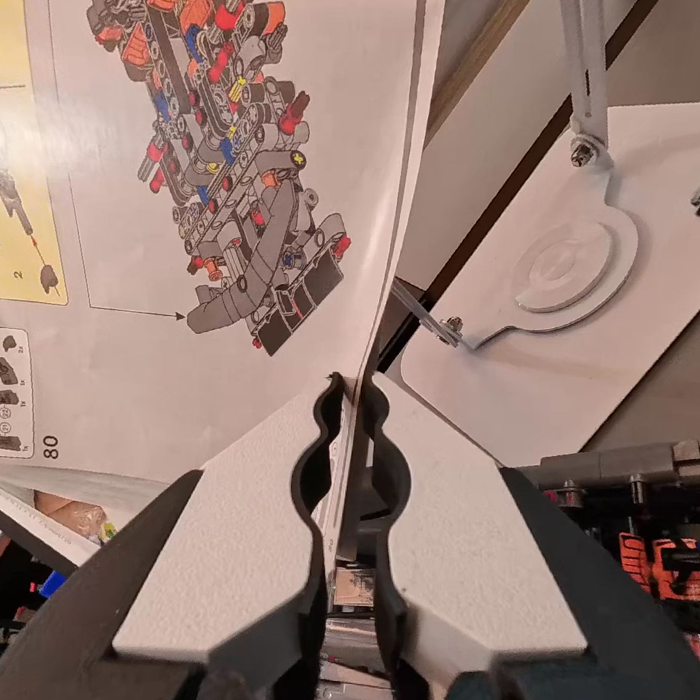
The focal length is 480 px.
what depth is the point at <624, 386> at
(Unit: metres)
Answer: About 0.238 m
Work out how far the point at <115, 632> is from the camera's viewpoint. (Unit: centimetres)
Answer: About 6.0 cm
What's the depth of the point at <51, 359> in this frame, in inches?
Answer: About 7.3 in
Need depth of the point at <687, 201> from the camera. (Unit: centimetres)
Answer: About 26.9 cm
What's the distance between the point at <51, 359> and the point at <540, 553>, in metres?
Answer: About 0.186 m
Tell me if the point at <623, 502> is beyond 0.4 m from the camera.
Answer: No
